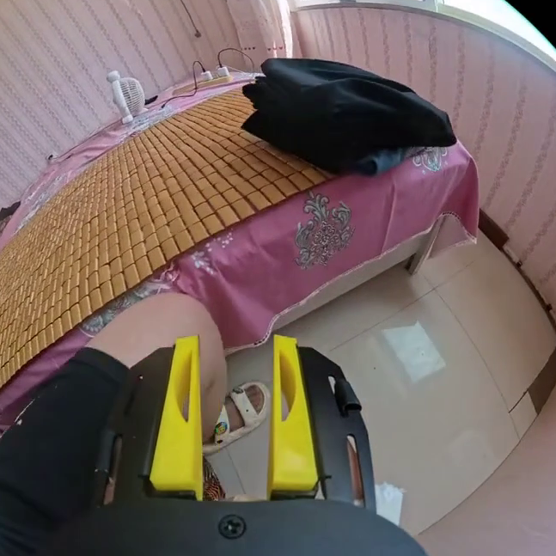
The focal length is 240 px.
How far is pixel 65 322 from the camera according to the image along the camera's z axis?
0.282 meters

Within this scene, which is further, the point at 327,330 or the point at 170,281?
the point at 327,330

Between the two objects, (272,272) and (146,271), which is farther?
(272,272)

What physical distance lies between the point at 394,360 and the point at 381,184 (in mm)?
525

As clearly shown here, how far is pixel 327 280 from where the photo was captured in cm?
52.2

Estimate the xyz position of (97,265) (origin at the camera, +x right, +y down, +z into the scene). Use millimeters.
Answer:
(-298, -36, 336)

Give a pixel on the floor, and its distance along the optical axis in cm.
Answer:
(421,363), 65.8 cm

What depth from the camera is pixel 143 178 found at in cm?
49.3

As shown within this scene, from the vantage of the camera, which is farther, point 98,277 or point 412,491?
point 412,491

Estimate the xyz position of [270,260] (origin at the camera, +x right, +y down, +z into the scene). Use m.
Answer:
(-0.012, -0.027, 0.381)

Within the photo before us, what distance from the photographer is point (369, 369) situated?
671 millimetres

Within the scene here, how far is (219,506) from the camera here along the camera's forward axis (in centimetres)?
3.5

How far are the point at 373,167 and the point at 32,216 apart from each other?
4.030ft

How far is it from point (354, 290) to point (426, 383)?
38.2 cm

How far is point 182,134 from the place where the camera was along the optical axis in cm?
61.4

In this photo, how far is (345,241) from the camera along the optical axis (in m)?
0.444

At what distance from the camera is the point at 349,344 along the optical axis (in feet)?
2.376

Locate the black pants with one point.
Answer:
(344, 115)

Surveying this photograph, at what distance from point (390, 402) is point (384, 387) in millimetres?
49
